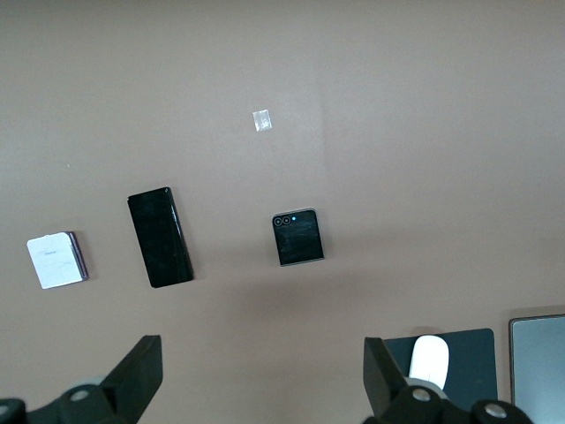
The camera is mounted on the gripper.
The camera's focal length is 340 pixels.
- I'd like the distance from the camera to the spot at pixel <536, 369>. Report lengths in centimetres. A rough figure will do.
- 55 cm
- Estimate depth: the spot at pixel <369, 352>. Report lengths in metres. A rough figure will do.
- 0.14 m
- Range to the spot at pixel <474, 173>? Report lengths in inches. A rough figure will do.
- 21 in
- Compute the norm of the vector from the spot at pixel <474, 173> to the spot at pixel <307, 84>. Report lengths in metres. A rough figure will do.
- 0.29 m
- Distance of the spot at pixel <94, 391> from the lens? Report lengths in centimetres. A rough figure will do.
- 11 cm
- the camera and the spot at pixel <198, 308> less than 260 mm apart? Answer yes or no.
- no
